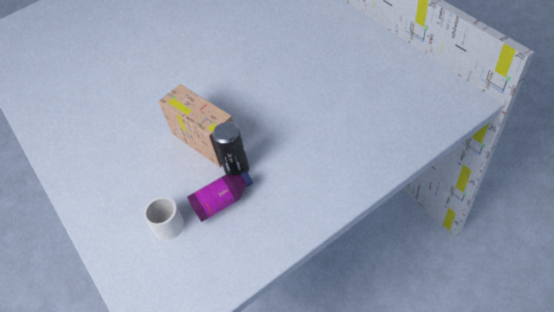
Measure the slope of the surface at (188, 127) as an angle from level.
roughly 89°
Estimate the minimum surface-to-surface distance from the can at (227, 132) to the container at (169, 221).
roughly 13 cm
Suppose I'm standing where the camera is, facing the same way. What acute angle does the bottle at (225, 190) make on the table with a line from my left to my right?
roughly 32°
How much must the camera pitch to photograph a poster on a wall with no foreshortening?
roughly 53°
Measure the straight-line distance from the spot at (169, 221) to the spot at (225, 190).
roughly 12 cm
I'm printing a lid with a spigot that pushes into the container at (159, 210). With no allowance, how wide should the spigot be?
roughly 5 cm
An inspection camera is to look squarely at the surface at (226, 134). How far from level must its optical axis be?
roughly 89°
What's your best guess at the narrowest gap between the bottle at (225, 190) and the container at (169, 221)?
roughly 3 cm
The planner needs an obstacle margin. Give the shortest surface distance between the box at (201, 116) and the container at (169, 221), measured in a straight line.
roughly 13 cm
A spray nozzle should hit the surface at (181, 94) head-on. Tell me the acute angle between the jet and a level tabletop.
roughly 90°
